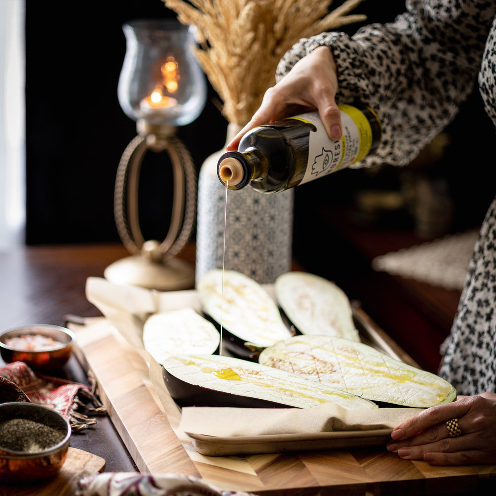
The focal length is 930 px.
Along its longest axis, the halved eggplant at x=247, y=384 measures 23 cm.
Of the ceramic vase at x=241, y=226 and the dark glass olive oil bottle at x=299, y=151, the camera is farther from the ceramic vase.
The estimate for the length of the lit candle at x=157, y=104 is 6 cm.
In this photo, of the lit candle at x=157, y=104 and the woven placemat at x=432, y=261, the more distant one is the woven placemat.
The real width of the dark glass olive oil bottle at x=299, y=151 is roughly 7 cm.
